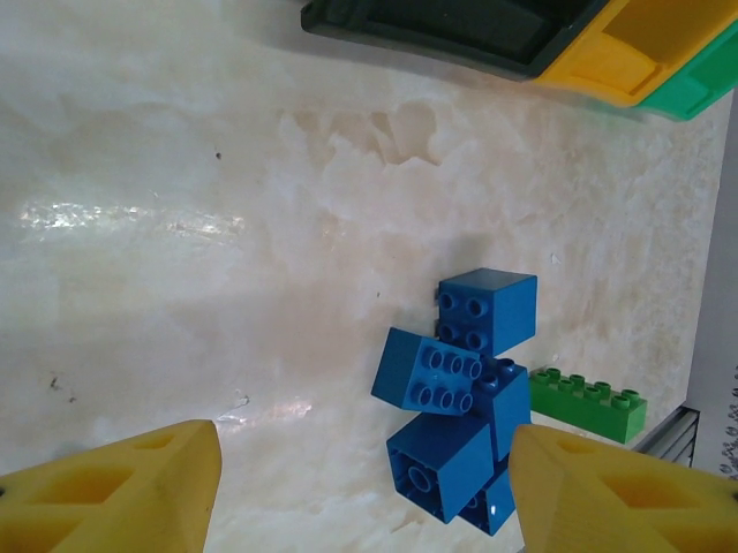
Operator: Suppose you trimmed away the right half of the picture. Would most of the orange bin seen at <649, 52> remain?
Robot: no
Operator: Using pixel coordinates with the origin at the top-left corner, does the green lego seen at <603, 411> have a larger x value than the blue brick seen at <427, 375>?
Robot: yes
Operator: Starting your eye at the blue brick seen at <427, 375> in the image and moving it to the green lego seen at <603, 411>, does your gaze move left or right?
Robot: right
